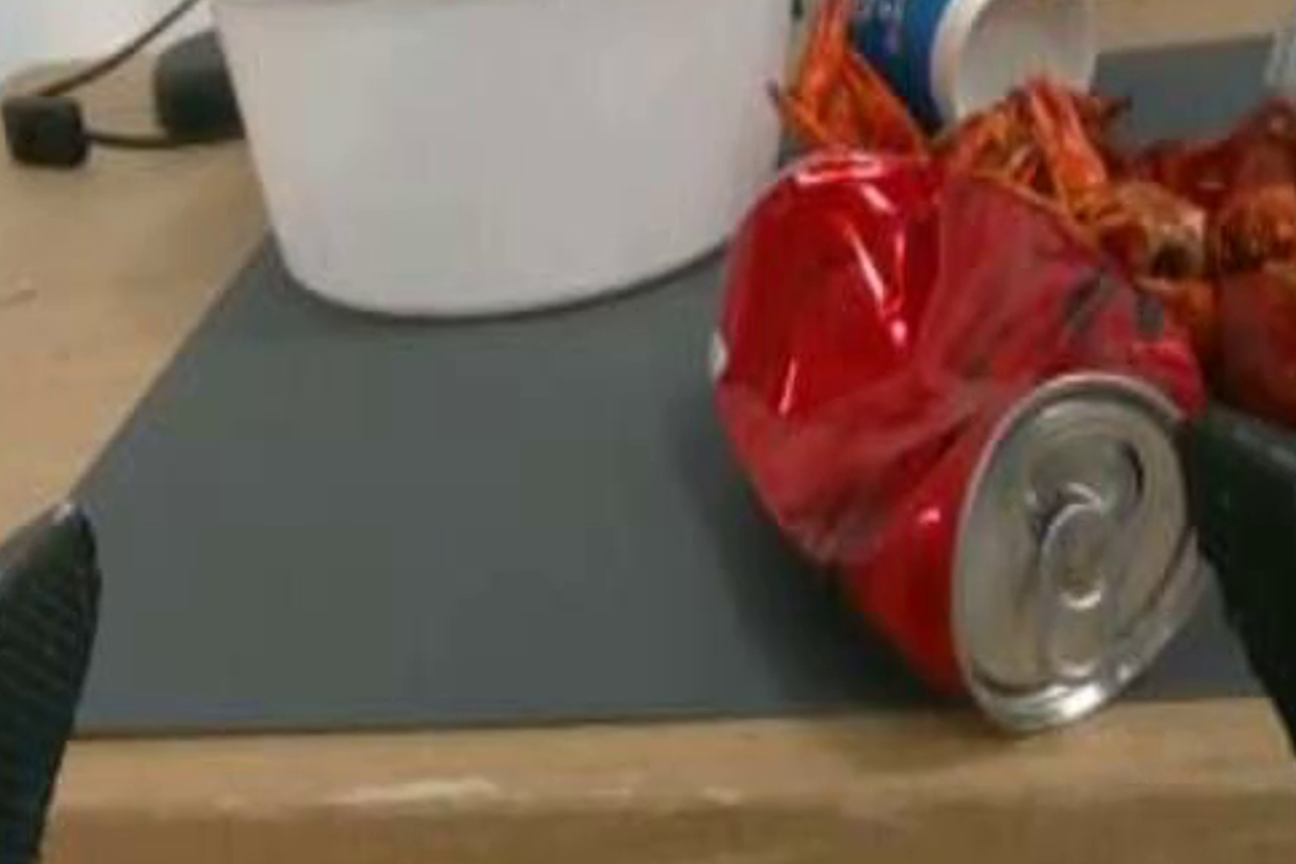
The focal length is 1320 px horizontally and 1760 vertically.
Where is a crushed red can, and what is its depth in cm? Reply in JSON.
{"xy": [1026, 473], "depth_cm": 22.1}
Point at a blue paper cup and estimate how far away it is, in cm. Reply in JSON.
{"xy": [964, 9], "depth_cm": 45.6}
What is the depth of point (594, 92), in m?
0.39
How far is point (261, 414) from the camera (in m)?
0.39
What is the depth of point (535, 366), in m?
0.39
